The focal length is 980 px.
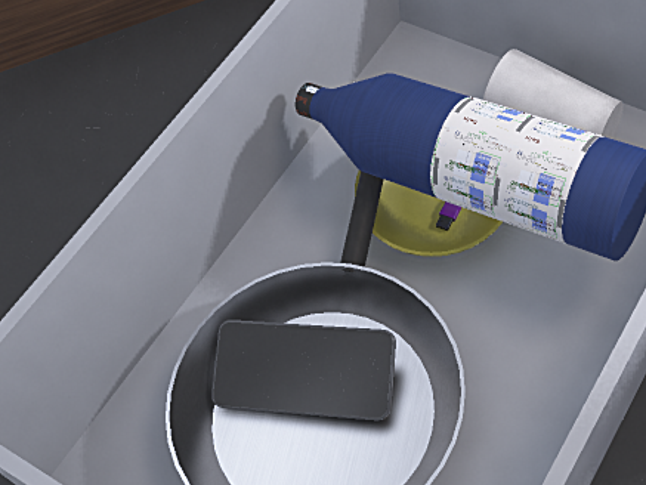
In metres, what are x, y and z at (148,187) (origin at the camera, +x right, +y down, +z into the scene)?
(-0.136, -0.044, 0.787)

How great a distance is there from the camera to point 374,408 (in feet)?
2.60

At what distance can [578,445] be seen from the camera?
1.979 ft

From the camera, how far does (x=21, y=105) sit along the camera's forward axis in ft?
3.51

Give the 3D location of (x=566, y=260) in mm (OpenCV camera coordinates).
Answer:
(217, 16, 861)

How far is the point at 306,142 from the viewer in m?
0.98

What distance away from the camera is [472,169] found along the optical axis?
2.479 feet

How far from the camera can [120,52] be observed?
108.8 centimetres

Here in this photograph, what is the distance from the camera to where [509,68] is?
2.895ft

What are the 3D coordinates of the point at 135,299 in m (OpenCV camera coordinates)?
(-0.155, 0.047, 0.836)

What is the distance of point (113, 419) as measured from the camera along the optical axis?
33.65 inches

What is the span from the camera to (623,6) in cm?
84.2

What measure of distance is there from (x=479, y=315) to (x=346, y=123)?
20.2 cm
